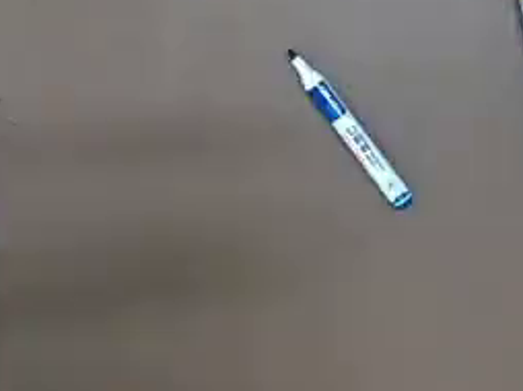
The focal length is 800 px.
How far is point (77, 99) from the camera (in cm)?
55.5
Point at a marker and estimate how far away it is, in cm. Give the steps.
Location: (326, 97)
Edges: (288, 50), (406, 204)
Span in pixels = sqrt((406 - 288)^2 + (204 - 50)^2) = 194 px
Real span: about 13.5 cm
Depth = focal length * real span / span in pixels = 800 * 13.5 / 194 = 55.7 cm
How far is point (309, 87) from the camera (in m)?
0.550
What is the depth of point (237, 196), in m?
0.567
